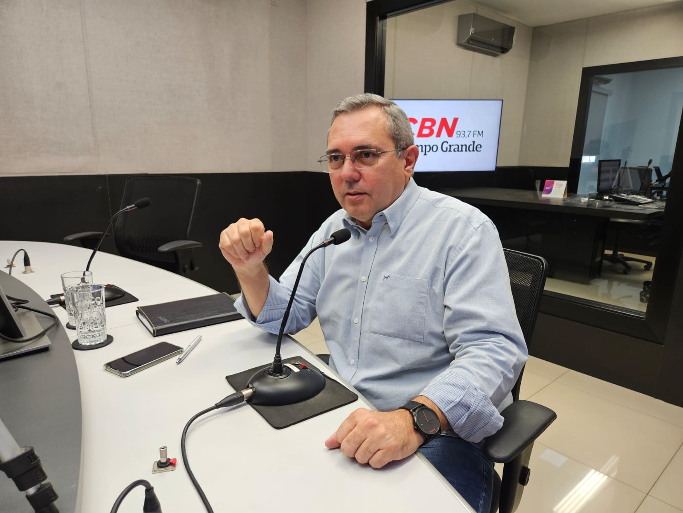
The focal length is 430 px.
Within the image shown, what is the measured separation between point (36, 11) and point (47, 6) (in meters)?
0.08

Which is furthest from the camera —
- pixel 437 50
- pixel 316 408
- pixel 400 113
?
pixel 437 50

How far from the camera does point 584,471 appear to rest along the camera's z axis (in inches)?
68.8

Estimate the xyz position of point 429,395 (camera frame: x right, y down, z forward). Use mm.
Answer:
(179, 283, 877)

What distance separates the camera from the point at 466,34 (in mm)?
3820

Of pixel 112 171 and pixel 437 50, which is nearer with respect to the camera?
pixel 112 171

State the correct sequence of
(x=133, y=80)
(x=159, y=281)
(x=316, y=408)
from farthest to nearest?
(x=133, y=80) > (x=159, y=281) > (x=316, y=408)

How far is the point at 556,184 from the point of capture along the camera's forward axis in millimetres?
3344

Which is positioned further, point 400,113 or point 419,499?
point 400,113

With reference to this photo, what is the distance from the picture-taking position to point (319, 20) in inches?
147

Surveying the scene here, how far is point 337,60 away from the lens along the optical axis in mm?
3627

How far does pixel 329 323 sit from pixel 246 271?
1.00ft

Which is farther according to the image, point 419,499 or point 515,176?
point 515,176

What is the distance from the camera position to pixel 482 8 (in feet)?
12.4

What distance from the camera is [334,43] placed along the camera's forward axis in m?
3.62

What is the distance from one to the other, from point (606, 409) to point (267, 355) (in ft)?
6.35

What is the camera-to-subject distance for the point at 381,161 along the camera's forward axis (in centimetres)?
118

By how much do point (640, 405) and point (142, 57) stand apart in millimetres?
3765

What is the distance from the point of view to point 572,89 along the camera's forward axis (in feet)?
11.4

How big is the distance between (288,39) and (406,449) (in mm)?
3823

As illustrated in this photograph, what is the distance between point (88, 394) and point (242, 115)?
3107mm

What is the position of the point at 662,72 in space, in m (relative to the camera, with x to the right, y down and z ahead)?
(1.93, -1.10, 2.58)

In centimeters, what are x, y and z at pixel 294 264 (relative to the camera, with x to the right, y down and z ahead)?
(-16, 3, 148)
